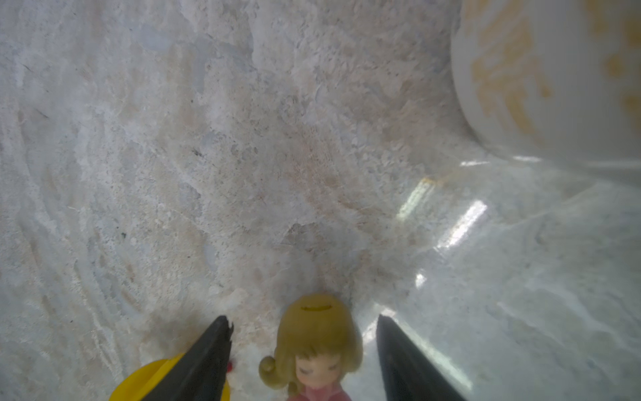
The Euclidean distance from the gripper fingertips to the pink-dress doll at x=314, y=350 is 1.0 cm.
